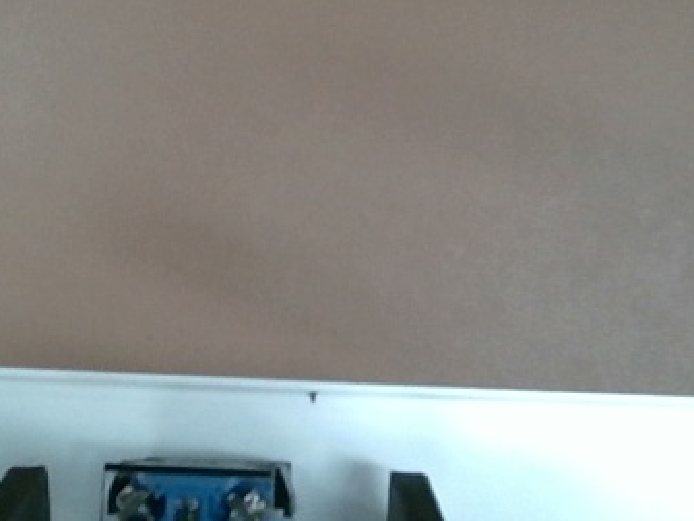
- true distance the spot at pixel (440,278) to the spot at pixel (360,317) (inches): 1.7
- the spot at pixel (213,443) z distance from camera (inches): 7.0
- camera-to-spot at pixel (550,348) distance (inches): 15.1
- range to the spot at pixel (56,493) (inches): 7.1
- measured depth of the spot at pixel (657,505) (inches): 7.3
